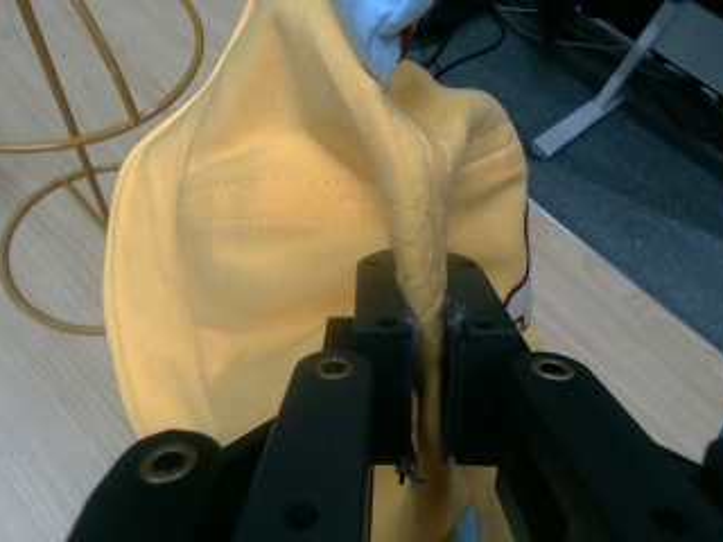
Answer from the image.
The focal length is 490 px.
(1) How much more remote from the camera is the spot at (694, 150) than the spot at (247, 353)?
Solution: 145.8cm
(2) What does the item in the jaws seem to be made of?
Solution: It seems to be made of stitched cloth.
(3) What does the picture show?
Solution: A black gripper holds a stitched yellow fabric item above a light wood-look surface, with curved gold-coloured rods to the left and dark carpet and cables in the background.
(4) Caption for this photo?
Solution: A black gripper pinches a fold of yellow fabric.
